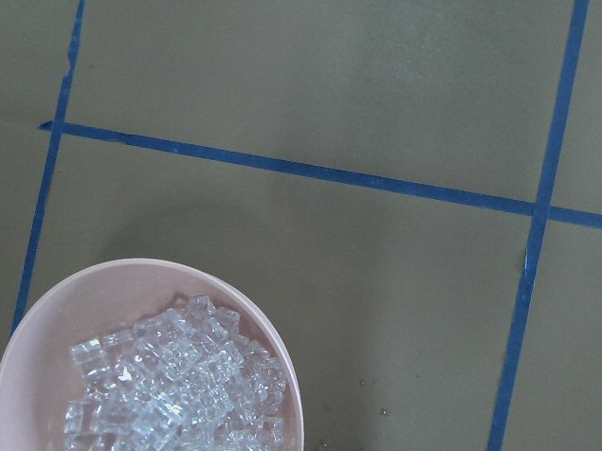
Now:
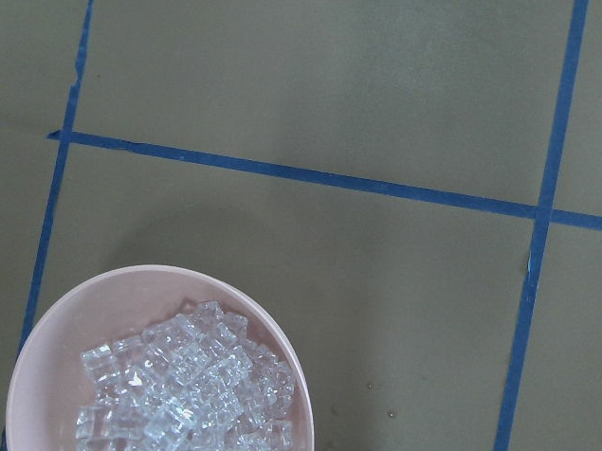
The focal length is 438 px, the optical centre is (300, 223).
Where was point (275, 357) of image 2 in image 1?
[267, 353]
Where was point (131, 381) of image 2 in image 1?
[120, 376]
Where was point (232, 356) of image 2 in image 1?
[223, 352]
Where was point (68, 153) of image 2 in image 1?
[60, 144]
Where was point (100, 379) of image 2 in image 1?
[90, 373]
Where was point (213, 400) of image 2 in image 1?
[203, 396]
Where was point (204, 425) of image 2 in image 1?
[194, 421]
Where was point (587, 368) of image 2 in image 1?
[583, 367]
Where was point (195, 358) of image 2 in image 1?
[186, 353]
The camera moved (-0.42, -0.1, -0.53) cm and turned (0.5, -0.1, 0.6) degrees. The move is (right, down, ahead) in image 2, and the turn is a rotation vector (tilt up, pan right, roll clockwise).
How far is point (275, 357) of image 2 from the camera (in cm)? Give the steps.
Same point in image 1: (267, 353)
Lens distortion: small
Corrected for the turn = (267, 353) rotated by (-0.5, 0.1, -0.6) degrees = (269, 357)
Shift in x = 269 - 275 = -6 px, too small to triangulate
Estimated depth ≈ 32.6 cm
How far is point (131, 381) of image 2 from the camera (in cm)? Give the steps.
Same point in image 1: (120, 376)
Lens distortion: small
Corrected for the turn = (120, 376) rotated by (-0.5, 0.1, -0.6) degrees = (122, 382)
Shift in x = 122 - 131 = -9 px, too small to triangulate
Estimated depth ≈ 32.3 cm
